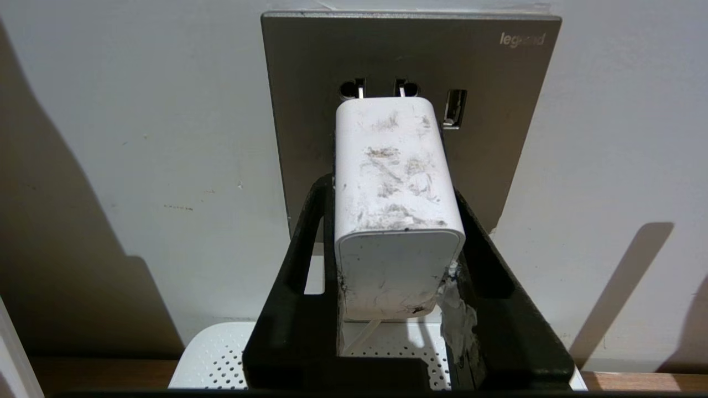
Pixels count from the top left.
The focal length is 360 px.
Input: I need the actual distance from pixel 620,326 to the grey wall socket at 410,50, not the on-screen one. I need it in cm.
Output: roughly 19.3 cm
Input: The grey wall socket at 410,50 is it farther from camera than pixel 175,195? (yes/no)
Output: no
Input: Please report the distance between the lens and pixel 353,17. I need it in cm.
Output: roughly 10.8 cm
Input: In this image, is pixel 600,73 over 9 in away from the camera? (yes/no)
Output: no
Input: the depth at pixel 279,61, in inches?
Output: roughly 4.5 in
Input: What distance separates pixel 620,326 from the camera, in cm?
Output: roughly 19.6 cm
